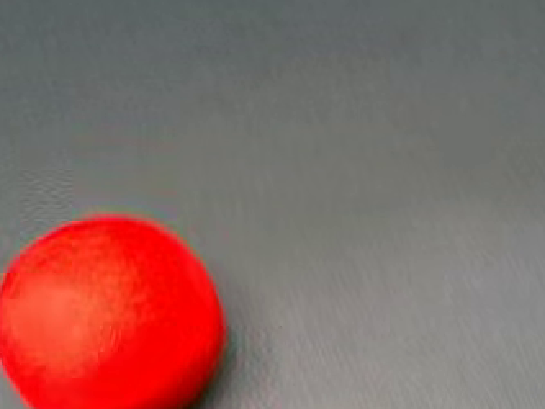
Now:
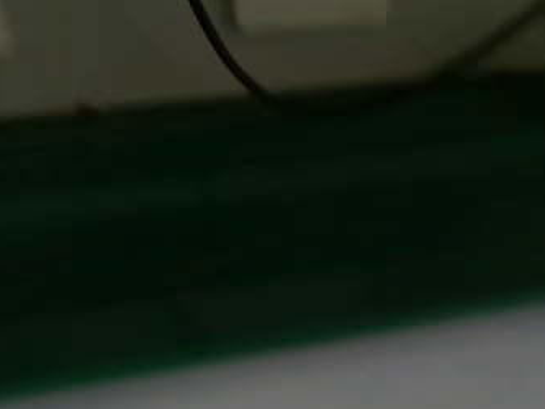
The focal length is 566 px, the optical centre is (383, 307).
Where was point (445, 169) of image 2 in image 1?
out of view
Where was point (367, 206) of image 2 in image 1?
out of view
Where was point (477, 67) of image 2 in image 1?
out of view
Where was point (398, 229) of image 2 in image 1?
out of view
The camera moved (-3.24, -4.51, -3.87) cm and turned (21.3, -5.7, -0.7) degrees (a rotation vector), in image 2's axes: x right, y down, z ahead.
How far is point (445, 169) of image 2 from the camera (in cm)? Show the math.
In image 1: out of view, so can't triangulate
Depth ≈ 32.4 cm
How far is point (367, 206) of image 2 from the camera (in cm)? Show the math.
In image 1: out of view, so can't triangulate
Depth ≈ 29.7 cm
